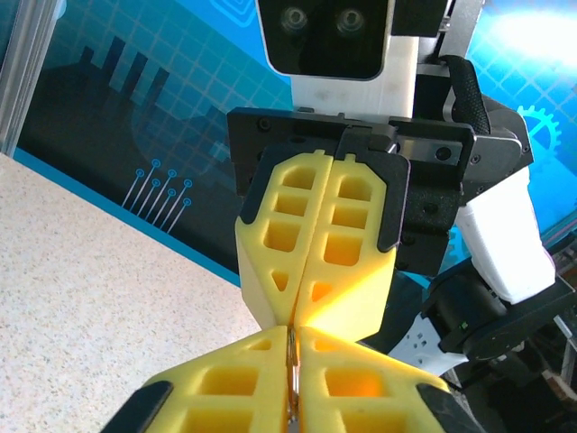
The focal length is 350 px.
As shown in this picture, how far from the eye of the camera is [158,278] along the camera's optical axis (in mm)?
659

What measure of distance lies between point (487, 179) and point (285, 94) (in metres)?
0.47

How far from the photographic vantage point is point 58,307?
50.8cm

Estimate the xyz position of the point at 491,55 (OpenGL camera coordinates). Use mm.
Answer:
(335, 264, -573)

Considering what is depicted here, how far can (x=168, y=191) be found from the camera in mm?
733

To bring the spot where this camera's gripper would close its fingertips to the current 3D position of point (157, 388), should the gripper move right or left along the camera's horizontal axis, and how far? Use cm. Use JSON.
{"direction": "left", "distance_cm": 2.5}

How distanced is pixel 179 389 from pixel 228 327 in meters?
0.65

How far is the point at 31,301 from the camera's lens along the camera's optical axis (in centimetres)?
49.1

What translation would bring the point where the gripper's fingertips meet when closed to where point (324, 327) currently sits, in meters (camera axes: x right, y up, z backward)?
(0.008, 0.004, -0.002)

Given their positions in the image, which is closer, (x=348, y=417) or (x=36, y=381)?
(x=348, y=417)

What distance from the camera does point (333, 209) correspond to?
110 millimetres

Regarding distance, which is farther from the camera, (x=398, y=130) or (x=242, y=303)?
(x=242, y=303)

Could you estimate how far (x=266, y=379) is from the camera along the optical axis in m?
0.07

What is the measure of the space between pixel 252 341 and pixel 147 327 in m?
0.56

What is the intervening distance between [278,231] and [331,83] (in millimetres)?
72

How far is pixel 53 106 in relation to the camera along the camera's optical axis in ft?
2.17

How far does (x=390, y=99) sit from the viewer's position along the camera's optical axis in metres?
0.14

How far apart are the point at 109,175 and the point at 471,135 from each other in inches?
28.99

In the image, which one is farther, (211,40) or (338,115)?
(211,40)

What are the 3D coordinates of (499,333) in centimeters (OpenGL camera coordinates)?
(21.9, -12.2, -36.1)

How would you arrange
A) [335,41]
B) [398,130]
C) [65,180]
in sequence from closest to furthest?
[335,41], [398,130], [65,180]

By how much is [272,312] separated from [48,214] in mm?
671

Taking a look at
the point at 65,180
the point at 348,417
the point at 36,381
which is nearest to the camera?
the point at 348,417

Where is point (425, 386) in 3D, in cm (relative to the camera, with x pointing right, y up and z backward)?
(2.4, -3.0, -6.2)

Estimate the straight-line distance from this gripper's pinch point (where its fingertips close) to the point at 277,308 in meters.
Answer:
0.01

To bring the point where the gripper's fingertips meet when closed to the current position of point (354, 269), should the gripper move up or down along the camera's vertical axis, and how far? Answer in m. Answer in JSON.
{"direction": "up", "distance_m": 0.019}

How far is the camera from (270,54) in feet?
0.41
